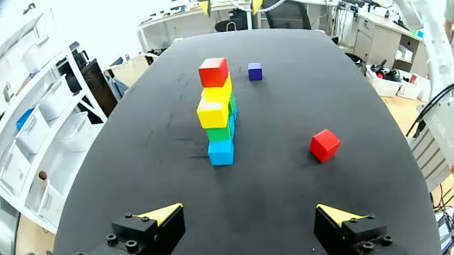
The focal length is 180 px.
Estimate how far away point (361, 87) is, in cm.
36.8
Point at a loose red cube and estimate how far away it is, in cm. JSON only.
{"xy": [324, 145], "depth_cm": 23.1}
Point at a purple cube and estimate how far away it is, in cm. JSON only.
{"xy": [255, 71], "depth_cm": 38.4}
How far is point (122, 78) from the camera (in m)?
1.099
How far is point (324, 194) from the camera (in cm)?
21.6
